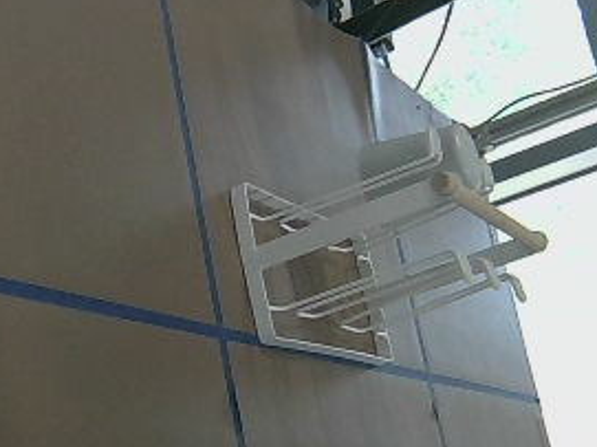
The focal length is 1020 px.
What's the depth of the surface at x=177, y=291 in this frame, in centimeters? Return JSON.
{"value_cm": 70.9}
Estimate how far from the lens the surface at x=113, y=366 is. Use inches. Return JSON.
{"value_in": 24.3}
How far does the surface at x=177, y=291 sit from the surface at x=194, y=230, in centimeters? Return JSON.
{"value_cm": 6.6}
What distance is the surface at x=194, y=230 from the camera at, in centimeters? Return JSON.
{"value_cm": 76.0}
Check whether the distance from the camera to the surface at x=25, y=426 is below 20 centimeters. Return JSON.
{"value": false}
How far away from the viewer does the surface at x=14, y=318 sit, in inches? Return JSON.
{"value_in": 21.8}
